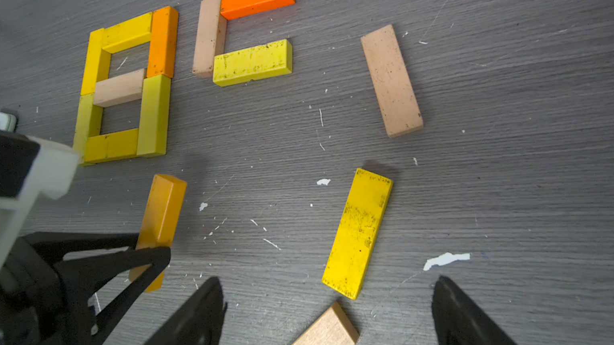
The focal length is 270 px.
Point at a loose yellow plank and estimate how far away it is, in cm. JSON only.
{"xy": [358, 231], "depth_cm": 21.4}
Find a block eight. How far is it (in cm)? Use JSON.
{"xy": [157, 114], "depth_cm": 31.7}
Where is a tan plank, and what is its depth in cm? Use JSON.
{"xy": [320, 343], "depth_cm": 21.1}
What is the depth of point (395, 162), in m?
0.228
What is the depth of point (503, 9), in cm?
21.8
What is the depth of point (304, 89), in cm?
27.2
